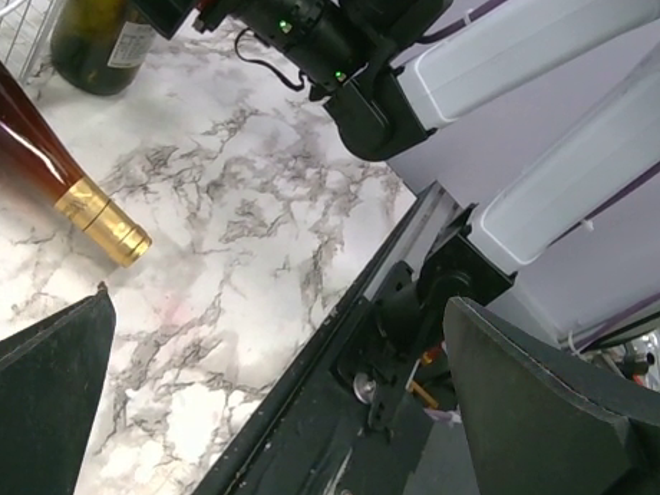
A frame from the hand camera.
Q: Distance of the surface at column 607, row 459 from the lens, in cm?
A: 7 centimetres
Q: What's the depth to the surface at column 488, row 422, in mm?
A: 118 millimetres
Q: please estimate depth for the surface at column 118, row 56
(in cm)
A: 44 centimetres
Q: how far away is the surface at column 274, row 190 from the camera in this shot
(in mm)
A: 568 millimetres
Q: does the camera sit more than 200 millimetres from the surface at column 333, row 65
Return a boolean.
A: true
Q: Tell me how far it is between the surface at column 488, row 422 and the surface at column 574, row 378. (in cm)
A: 3 centimetres
